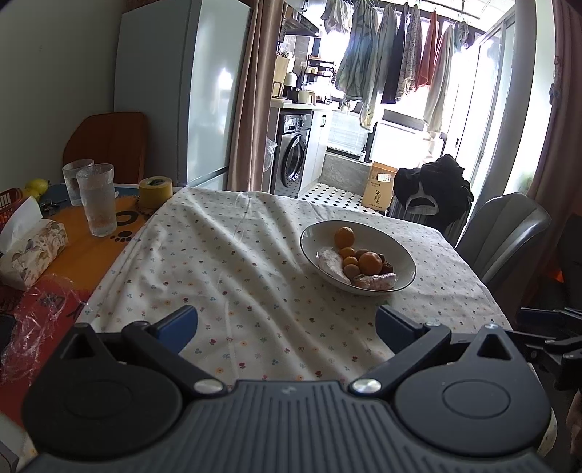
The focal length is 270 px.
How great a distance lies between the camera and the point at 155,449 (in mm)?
36

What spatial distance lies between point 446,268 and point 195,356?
502 millimetres

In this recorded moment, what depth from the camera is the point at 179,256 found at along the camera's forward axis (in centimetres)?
41.1

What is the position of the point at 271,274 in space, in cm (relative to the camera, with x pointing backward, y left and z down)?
(-40.7, 2.2, 4.7)

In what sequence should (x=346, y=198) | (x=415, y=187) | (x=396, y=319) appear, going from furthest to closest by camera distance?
1. (x=346, y=198)
2. (x=415, y=187)
3. (x=396, y=319)

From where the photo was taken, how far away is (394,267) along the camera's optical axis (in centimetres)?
45.7

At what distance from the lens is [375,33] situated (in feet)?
5.335

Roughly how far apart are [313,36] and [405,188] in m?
1.710

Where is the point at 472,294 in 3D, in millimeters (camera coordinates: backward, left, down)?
(-436, -368, 101)

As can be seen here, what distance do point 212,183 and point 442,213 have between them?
1.145 metres

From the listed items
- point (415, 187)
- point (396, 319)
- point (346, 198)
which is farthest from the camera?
point (346, 198)

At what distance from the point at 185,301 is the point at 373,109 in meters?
2.126

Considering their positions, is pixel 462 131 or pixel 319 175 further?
pixel 319 175

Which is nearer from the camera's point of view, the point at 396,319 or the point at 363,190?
the point at 396,319

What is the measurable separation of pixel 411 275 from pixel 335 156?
2626 millimetres

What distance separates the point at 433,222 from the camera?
4.116ft

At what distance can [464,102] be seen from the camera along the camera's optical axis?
1.663 metres

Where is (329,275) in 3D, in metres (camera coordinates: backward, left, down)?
(-0.370, -0.060, 0.046)

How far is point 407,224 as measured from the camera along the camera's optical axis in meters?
0.667

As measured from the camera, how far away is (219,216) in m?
0.545

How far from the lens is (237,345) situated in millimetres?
294

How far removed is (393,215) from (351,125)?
67.17 inches

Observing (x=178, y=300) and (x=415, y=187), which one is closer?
(x=178, y=300)
